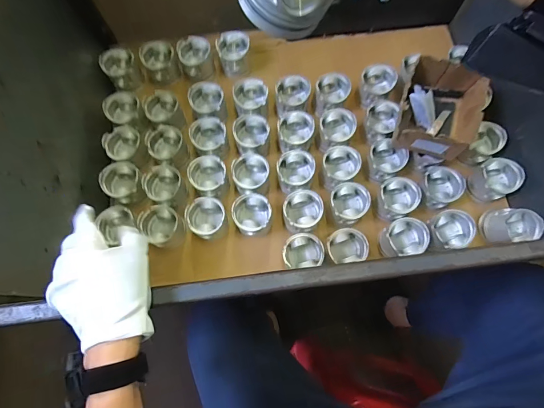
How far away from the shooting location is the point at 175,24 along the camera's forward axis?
2.973ft

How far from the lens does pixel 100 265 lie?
0.317 m

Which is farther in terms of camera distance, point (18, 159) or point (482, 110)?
point (482, 110)

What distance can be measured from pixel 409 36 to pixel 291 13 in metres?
0.903

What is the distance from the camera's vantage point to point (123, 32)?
86.1cm

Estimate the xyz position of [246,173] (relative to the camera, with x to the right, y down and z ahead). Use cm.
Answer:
(-6.8, -8.0, 84.9)

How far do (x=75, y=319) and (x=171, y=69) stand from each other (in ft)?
2.586

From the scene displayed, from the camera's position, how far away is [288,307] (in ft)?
2.977

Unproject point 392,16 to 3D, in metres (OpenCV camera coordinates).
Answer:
(0.368, -0.573, 0.993)

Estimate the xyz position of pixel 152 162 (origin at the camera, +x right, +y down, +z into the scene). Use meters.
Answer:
(-0.326, -0.115, 0.888)

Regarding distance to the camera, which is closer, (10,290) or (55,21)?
(10,290)

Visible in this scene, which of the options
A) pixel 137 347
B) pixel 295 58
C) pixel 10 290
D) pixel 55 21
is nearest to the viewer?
pixel 137 347

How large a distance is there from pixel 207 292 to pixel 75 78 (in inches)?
28.55

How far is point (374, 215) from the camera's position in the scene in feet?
2.770

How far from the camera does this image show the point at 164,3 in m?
0.872

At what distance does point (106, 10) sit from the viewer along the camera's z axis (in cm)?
83.0

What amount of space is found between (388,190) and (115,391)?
69.7 cm

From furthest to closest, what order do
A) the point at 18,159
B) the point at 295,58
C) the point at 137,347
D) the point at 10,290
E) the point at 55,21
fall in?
the point at 295,58
the point at 55,21
the point at 18,159
the point at 10,290
the point at 137,347

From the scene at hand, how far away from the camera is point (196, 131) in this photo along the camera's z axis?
2.821ft

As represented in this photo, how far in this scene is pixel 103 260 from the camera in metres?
0.318

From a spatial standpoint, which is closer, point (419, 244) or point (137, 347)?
point (137, 347)

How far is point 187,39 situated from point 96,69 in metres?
0.259

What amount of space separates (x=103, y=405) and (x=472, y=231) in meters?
0.774
